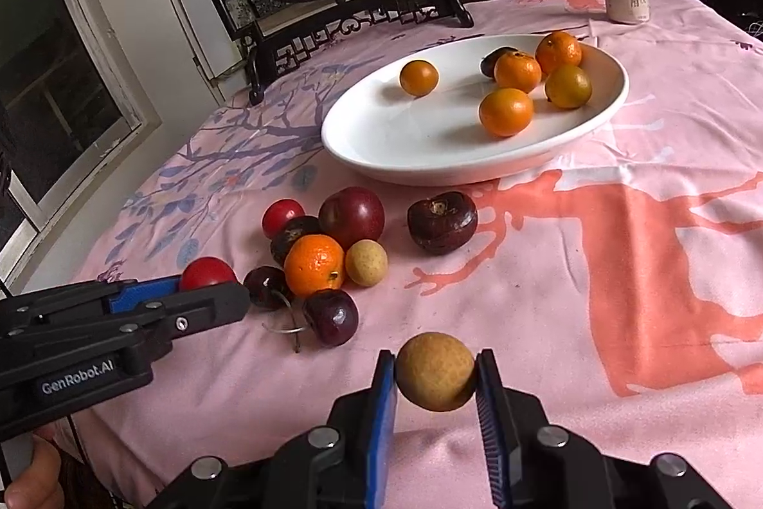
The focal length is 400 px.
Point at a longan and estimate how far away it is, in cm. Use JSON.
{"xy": [435, 372], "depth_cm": 10.8}
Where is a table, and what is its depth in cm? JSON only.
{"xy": [734, 390], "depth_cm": 11.3}
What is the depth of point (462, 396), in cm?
10.8
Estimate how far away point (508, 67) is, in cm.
30.6
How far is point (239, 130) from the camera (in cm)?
51.4
